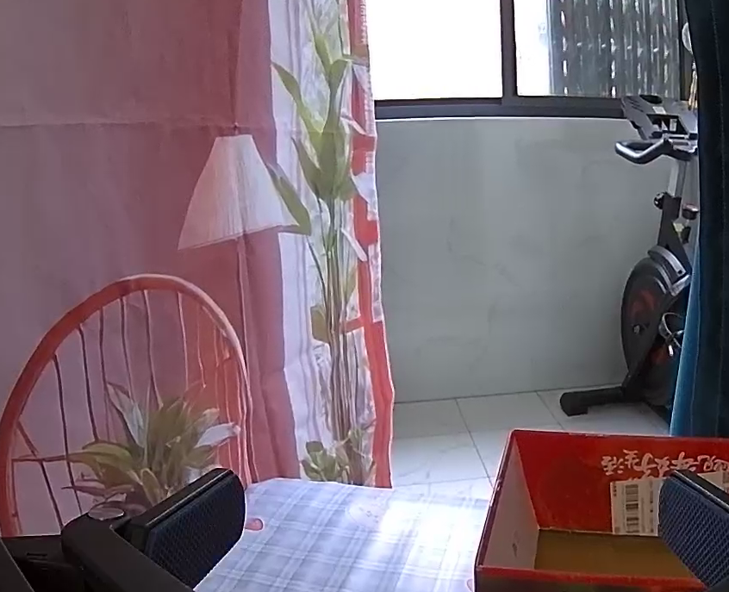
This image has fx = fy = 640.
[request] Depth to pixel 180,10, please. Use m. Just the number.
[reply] 0.602
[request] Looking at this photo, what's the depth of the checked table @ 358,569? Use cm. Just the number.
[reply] 60.0
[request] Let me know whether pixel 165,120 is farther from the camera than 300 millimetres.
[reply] Yep.
